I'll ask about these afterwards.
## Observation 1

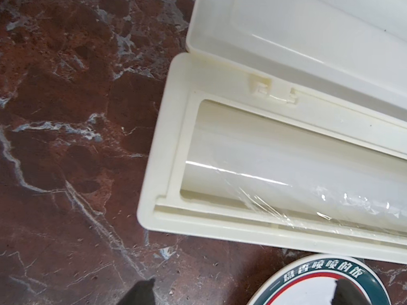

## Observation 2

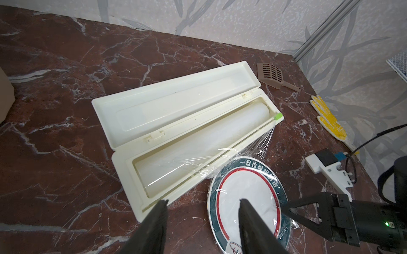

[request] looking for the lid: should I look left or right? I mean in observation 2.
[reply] Left
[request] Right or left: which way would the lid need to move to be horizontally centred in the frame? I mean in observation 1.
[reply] Left
